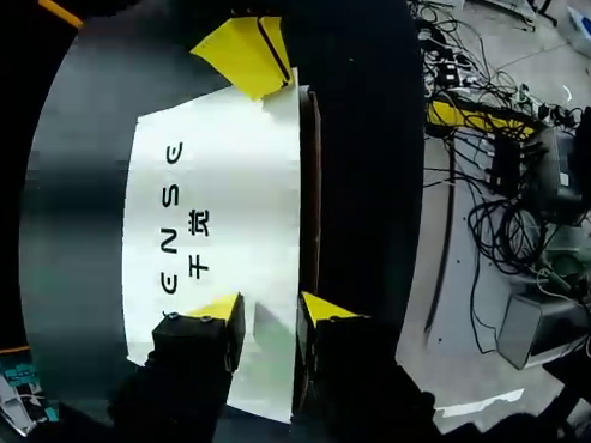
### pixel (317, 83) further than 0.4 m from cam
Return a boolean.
false

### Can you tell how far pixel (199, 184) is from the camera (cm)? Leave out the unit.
11.9

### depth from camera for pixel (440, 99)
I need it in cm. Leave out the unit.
80.1

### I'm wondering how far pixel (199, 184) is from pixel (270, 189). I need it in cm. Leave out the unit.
3.9

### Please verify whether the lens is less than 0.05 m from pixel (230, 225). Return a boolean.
false

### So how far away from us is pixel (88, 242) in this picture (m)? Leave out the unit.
0.219

